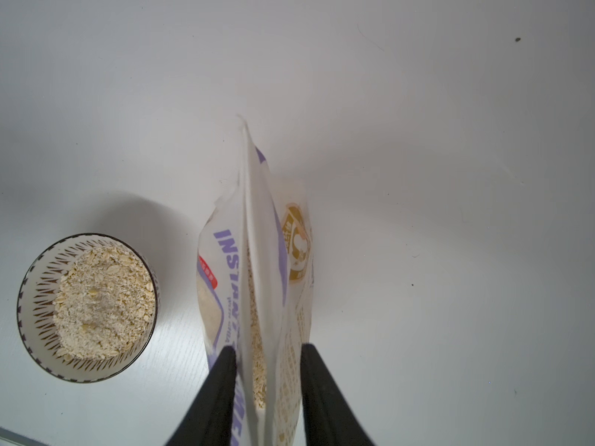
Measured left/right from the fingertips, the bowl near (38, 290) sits 208 millimeters left.
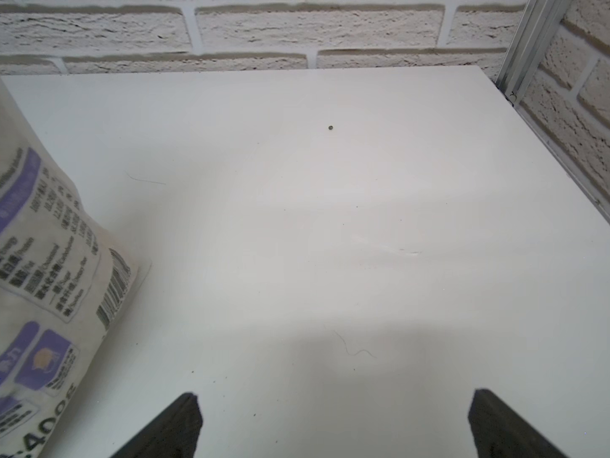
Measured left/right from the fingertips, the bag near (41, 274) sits 123 millimeters left.
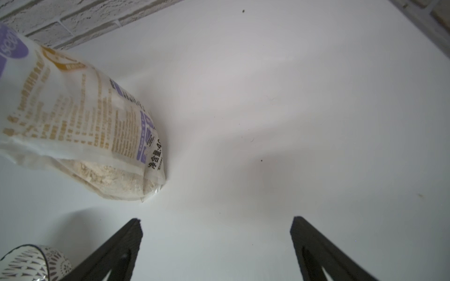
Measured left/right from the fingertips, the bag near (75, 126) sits 127 millimeters left.
